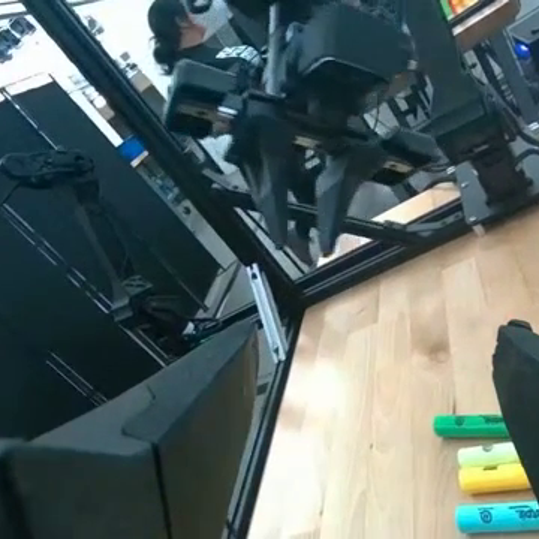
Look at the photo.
### In a 180-degree rotated copy of this photo, is the gripper to the left of the green marker @ 452,425?
A) no
B) yes
A)

### Cropping in from just one edge, from which edge, bottom or top, would the blue marker @ 509,517 survive longer than the green marker @ 452,425?
A) bottom
B) top
B)

### If this photo were rotated 90 degrees counterclockwise, would the yellow marker @ 503,478 end up nearer the bottom or top?
A) bottom
B) top
B)

### Would you agree or disagree with calling it a mistake to say the blue marker @ 509,517 is left of the gripper from the camera's view?
A) disagree
B) agree
B)

### On a round trip from its current spot to the yellow marker @ 503,478 and back, does the gripper's outbound leg head left in the camera view?
A) no
B) yes
A)

